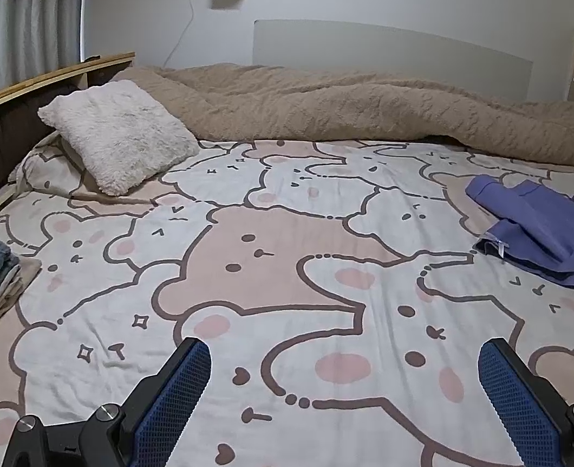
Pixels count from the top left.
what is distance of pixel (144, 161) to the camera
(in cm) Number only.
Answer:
79.7
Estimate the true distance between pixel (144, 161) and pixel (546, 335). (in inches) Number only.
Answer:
36.1
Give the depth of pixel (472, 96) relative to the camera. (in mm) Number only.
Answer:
972
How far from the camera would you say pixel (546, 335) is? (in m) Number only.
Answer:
0.345
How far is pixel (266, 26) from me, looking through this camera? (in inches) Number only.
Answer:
44.4
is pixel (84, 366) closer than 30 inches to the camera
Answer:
yes
